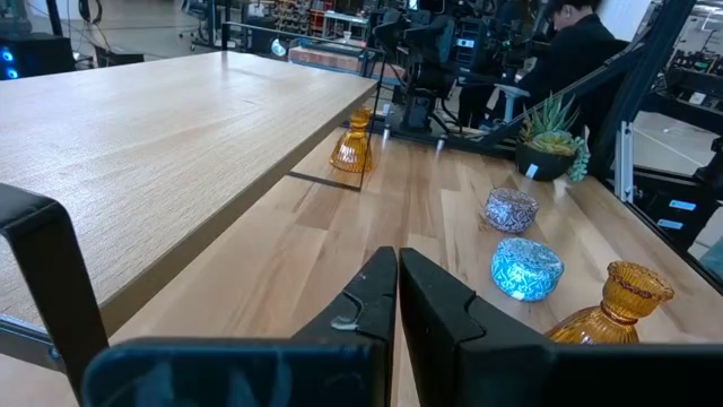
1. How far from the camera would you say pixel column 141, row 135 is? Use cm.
The camera is 19.6 cm from pixel column 141, row 135.
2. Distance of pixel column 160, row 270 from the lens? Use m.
0.116 m or so.
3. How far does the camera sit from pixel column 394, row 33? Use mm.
I'd estimate 524 mm.
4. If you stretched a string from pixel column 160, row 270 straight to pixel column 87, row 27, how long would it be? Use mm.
4487 mm
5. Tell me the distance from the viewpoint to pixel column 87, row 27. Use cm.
The camera is 340.2 cm from pixel column 87, row 27.
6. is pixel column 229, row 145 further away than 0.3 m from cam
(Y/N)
N
